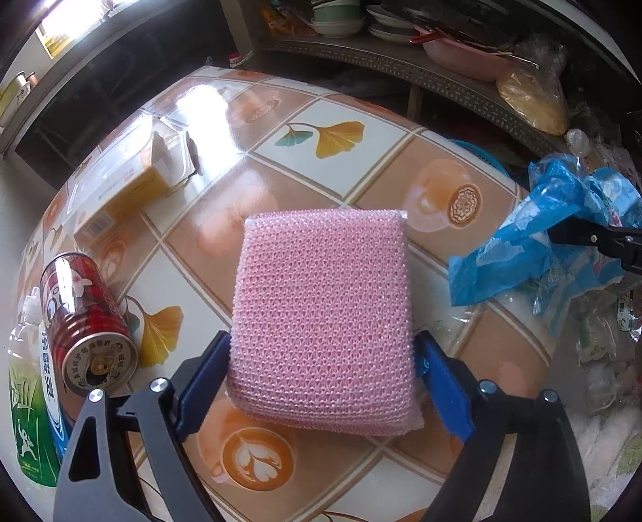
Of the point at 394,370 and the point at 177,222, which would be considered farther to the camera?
the point at 177,222

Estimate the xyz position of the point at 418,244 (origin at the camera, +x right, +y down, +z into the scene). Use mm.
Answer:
(56, -10, 135)

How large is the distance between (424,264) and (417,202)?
42mm

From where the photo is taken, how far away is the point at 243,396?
3.62 inches

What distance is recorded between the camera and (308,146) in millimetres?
177

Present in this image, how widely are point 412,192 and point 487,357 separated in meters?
0.110

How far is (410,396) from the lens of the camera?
0.083 meters

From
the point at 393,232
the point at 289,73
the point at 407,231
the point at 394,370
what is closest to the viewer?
the point at 394,370

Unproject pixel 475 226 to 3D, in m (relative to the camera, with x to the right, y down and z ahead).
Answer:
(0.098, -0.022, 0.135)

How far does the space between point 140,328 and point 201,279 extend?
0.062m

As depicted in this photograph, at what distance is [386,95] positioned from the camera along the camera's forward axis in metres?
0.872

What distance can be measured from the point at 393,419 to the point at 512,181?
0.198 m

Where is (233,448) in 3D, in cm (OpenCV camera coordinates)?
(-4.8, 10.2, 10.1)

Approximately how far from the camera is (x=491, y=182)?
0.488ft

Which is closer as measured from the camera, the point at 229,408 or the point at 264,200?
the point at 229,408

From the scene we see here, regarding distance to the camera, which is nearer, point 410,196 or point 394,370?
point 394,370

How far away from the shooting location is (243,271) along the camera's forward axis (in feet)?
0.364

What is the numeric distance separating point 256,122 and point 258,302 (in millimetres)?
179

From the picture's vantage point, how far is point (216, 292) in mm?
140

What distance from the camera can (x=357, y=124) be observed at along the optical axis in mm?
182

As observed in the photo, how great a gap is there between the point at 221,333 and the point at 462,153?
8.22 inches

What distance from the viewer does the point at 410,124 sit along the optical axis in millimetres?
183

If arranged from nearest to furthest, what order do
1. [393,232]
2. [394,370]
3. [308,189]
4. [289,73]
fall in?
[394,370], [393,232], [308,189], [289,73]
